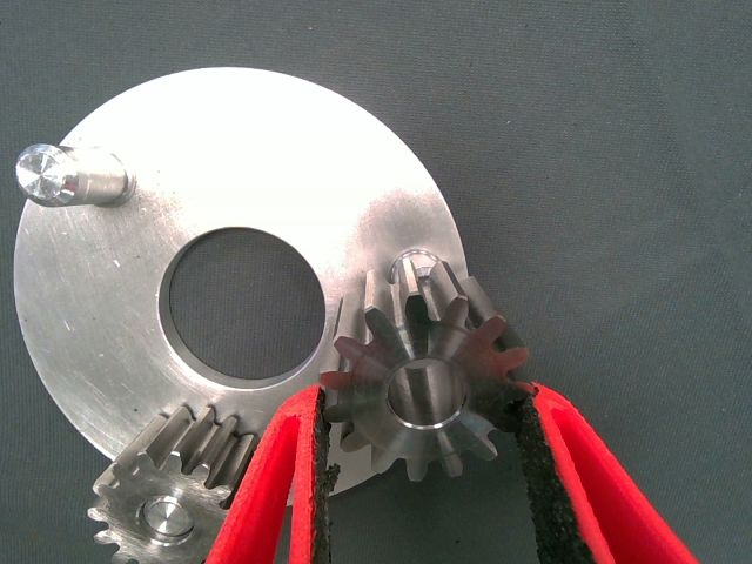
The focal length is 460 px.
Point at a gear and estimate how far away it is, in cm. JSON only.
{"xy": [418, 394], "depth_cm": 8.9}
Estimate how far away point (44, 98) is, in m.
0.135
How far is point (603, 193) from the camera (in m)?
0.141
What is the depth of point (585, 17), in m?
0.131
